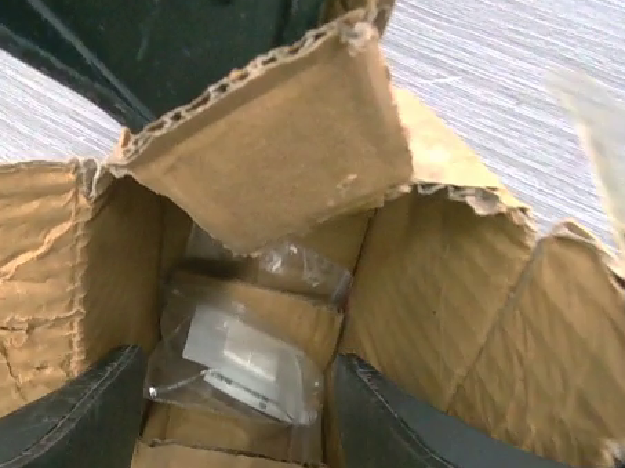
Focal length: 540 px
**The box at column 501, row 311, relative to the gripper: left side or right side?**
Right

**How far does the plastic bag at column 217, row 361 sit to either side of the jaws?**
5 mm to the left

